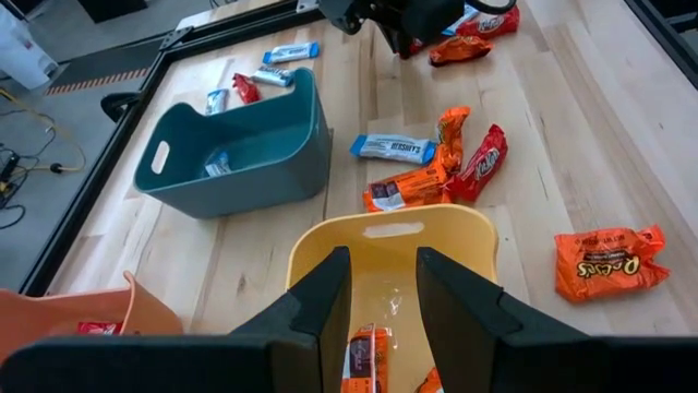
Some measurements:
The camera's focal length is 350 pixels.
How far must the jaws travel forward to reach the level of the yellow basket at (381, 223)? Report lengths in inches.
5.7

aligned with the yellow basket at (381, 223) within 1 inch? (Y/N)
N

